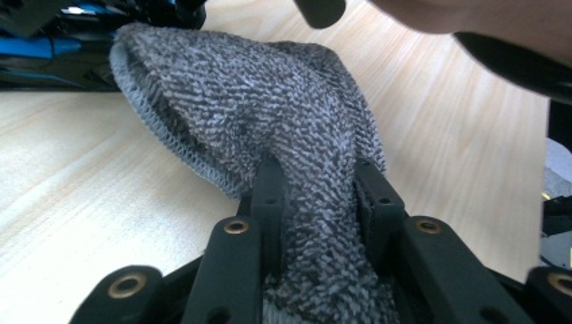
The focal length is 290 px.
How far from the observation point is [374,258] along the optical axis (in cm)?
7.2

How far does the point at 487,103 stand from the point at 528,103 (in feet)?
0.188

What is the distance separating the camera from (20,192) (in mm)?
114

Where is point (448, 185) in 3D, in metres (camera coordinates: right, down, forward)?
(0.104, 0.015, 0.187)

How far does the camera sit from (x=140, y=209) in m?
0.125

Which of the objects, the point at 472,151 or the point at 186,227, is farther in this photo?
the point at 472,151

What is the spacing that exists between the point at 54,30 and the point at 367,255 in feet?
0.491

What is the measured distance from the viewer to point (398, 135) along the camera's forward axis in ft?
0.639

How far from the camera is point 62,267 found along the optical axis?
0.107 meters

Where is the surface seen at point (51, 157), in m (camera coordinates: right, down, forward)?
(-0.100, -0.002, 0.124)

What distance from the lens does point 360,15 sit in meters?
0.253

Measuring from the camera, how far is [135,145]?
0.137 meters

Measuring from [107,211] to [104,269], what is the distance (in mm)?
23

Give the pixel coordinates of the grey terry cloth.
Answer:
(270, 100)

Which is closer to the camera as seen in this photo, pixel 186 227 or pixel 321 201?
pixel 321 201

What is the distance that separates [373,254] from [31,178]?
0.438 ft

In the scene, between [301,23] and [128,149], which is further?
[301,23]

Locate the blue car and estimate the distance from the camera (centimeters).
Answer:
(41, 47), 12.0 centimeters

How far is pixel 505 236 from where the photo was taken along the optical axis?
0.595ft
